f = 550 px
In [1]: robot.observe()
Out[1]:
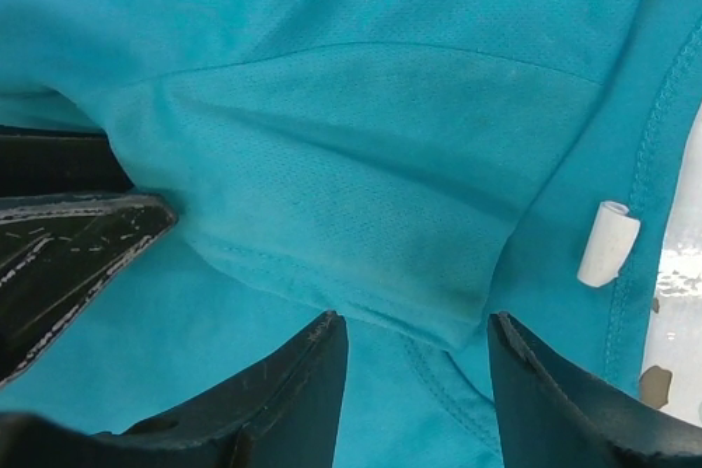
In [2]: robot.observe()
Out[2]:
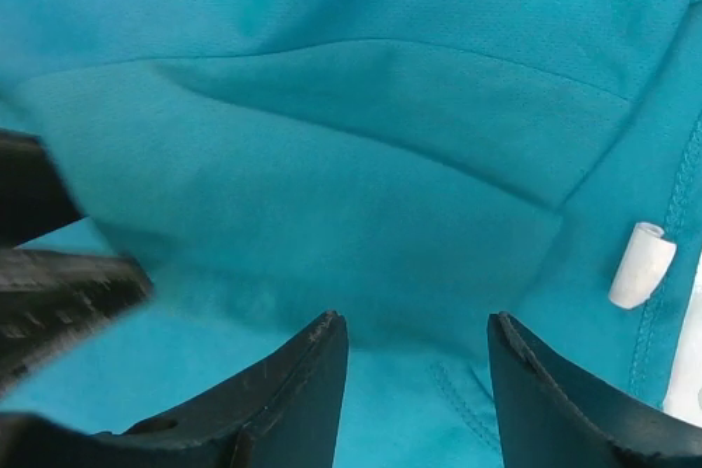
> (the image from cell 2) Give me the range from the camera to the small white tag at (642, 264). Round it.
Depth: 17 cm.
